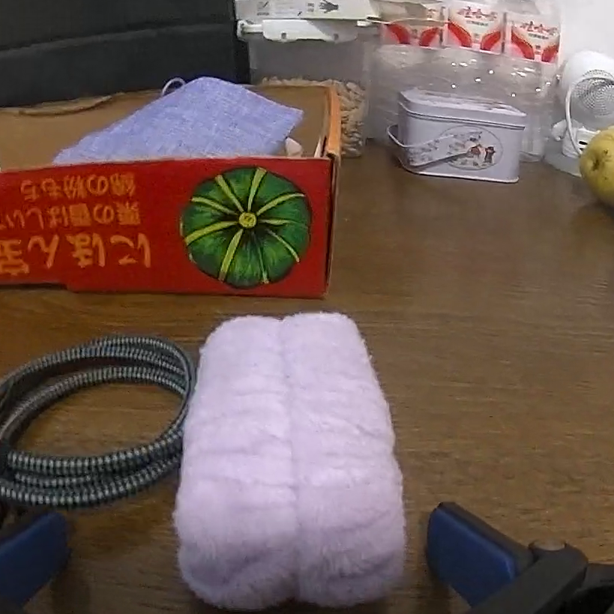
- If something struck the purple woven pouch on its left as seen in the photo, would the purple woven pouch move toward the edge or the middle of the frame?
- the middle
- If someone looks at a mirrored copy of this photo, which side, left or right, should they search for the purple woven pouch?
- right
